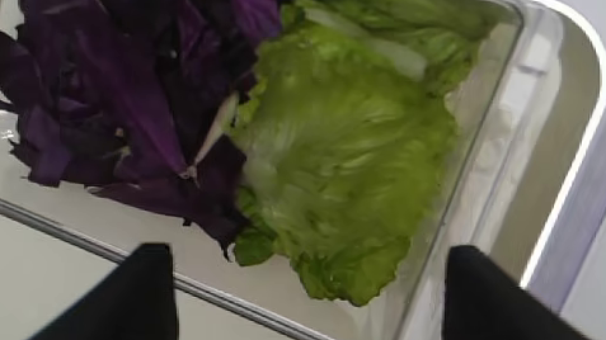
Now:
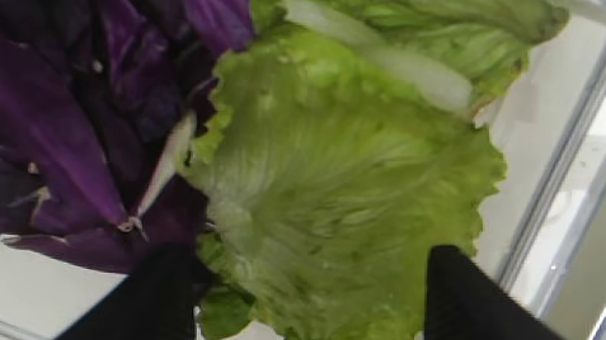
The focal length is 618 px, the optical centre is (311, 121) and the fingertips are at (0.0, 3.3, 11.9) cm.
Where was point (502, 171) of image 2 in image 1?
[455, 131]
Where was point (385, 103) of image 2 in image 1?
[369, 70]
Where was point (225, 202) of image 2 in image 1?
[257, 159]
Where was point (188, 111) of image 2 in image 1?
[234, 91]
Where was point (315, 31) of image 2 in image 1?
[325, 26]
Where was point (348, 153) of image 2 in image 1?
[347, 114]
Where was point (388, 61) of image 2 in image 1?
[372, 44]
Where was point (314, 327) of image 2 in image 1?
[320, 250]
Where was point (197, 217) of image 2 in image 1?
[236, 174]
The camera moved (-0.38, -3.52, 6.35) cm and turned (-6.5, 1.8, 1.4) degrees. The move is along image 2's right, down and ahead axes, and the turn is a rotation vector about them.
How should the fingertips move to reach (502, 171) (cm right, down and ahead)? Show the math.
Same point in image 1: (455, 131)
Lens distortion: small
Without the rotation = (455, 131) rotated by (6.5, -1.8, -1.4) degrees = (435, 58)
Shift in y = 58 − 171 = -113 px
Pixels from centre = 58 − 121 = -63 px
Depth = (focal length × move down − pixels from centre × move ahead) / shift = (618 × (-3.52) − (-63) × 6.35) / (-113) = (-2175.36 − (-400.05)) / (-113) = -1775.31 / (-113) = 15.7 cm
Right of the camera = (x − centre x) × depth / focal length = (502 − 311) × 15.7 / 618 = 4.9 cm
Down from the camera = (y − centre y) × depth / focal length = (171 − 121) × 15.7 / 618 = 1.3 cm
Offset = (right, down, depth) − fingertips = (4.9, 1.3, 15.7) − (0.0, 3.3, 11.9) = (4.9, -2.0, 3.8) cm
Between the fingers? no
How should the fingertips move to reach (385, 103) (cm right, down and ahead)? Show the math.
Same point in image 1: (369, 70)
Lens distortion: small
Without the rotation = (369, 70) rotated by (6.5, -1.8, -1.4) degrees = (348, -3)
Shift in y = -3 − 103 = -106 px
Pixels from centre = -3 − 121 = -124 px
Depth = (focal length × move down − pixels from centre × move ahead) / shift = (618 × (-3.52) − (-124) × 6.35) / (-106) = (-2175.36 − (-787.4)) / (-106) = -1387.96 / (-106) = 13.1 cm
Right of the camera = (x − centre x) × depth / focal length = (385 − 311) × 13.1 / 618 = 1.6 cm
Down from the camera = (y − centre y) × depth / focal length = (103 − 121) × 13.1 / 618 = -0.4 cm
Offset = (right, down, depth) − fingertips = (1.6, -0.4, 13.1) − (0.0, 3.3, 11.9) = (1.6, -3.7, 1.2) cm
Between the fingers? no
